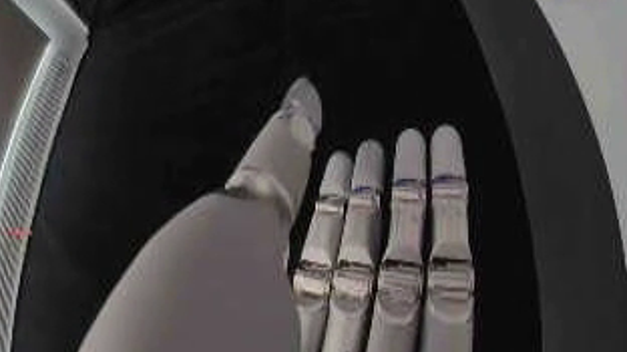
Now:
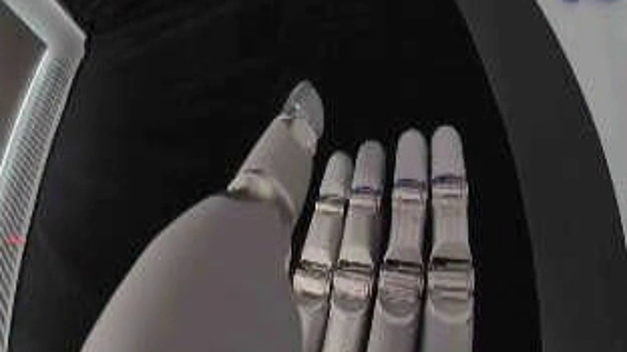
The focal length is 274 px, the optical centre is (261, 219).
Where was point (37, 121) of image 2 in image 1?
[39, 115]
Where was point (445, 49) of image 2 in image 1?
[445, 43]
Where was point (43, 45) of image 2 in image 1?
[45, 39]
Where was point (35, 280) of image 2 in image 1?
[38, 273]
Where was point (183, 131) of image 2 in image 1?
[186, 124]
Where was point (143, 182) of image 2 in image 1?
[146, 174]
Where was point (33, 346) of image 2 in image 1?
[36, 339]
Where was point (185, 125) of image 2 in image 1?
[188, 118]
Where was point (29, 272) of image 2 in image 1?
[32, 265]
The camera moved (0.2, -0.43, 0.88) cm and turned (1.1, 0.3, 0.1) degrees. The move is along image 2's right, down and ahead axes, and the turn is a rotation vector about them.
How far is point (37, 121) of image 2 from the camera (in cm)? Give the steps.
Same point in image 1: (39, 115)
Lens distortion: too large to triangulate
Depth by eye ~ 113.5 cm
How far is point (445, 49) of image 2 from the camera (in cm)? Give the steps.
Same point in image 1: (445, 43)
Lens distortion: too large to triangulate
Depth by eye ~ 57.8 cm
